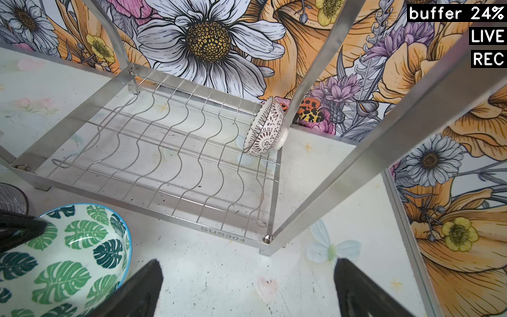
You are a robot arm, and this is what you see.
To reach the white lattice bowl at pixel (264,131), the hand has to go right.
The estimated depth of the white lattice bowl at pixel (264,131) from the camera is 0.296m.
